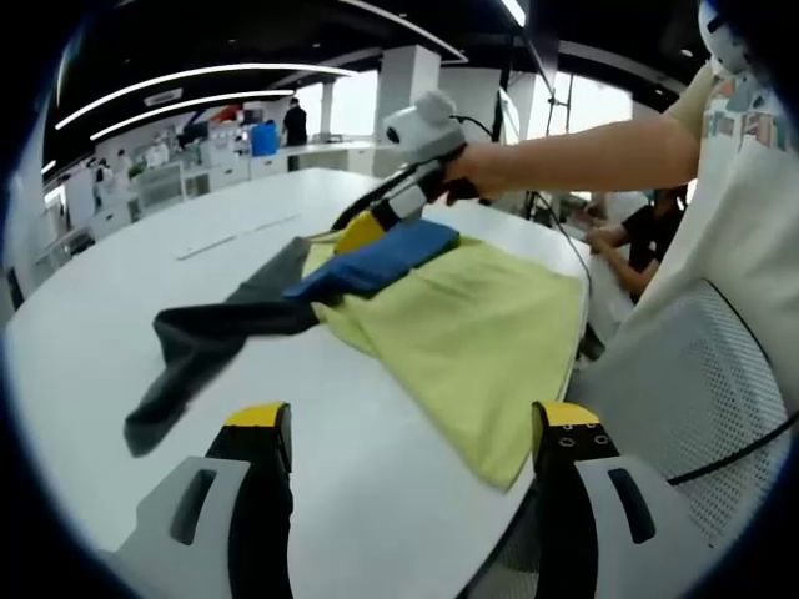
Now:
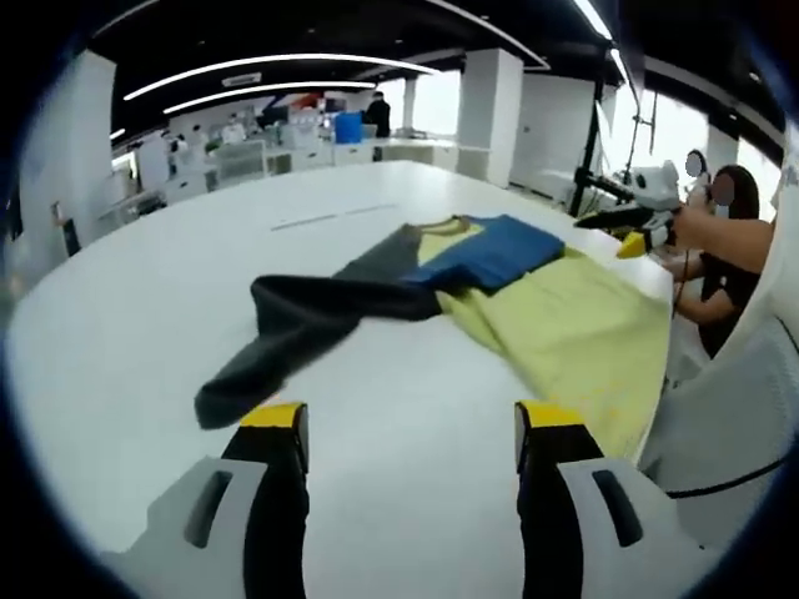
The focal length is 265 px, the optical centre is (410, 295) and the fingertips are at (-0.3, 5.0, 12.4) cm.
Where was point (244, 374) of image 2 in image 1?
[154, 403]
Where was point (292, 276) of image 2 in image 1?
[188, 307]
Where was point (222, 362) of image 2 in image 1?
[141, 394]
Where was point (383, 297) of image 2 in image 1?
[265, 315]
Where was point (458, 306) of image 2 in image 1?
[333, 314]
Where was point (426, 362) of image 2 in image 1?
[301, 372]
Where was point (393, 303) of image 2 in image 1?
[273, 320]
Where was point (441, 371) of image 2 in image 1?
[315, 379]
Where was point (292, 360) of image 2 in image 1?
[191, 386]
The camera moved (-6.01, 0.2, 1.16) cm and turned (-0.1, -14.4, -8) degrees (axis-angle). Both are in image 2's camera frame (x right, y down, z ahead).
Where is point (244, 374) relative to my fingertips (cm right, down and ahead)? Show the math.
Same point in image 1: (154, 403)
Lens distortion: too large to triangulate
Estimated depth ≈ 16.8 cm
Right of the camera ≈ -12.8 cm
Down from the camera ≈ 6.1 cm
Offset = (right, down, depth) − fingertips = (-12.8, 6.1, 16.8) − (-0.3, 5.0, 12.4) = (-12.5, 1.1, 4.4) cm
Between the fingers? no
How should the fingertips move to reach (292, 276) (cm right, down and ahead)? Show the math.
Same point in image 1: (188, 307)
Lens distortion: too large to triangulate
Estimated depth ≈ 23.4 cm
Right of the camera ≈ -11.2 cm
Down from the camera ≈ -1.8 cm
Offset = (right, down, depth) − fingertips = (-11.2, -1.8, 23.4) − (-0.3, 5.0, 12.4) = (-10.9, -6.8, 11.0) cm
Between the fingers? no
